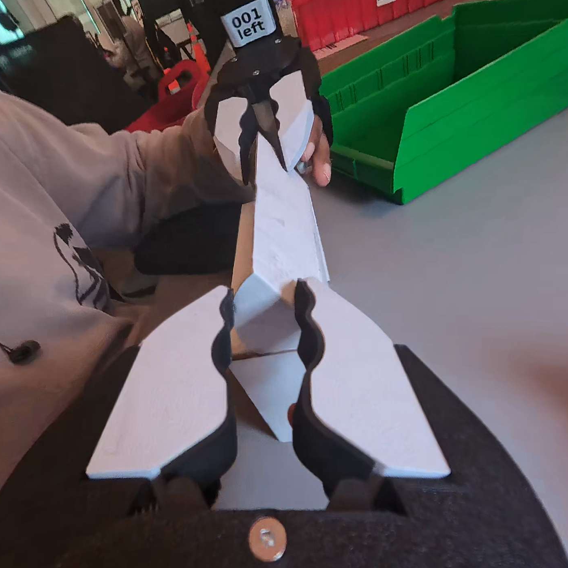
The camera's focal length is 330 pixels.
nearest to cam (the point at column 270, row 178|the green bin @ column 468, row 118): point at column 270, row 178
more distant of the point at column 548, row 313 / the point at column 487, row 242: point at column 487, row 242
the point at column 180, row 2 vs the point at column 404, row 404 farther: point at column 180, row 2
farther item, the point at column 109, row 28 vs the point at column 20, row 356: point at column 109, row 28
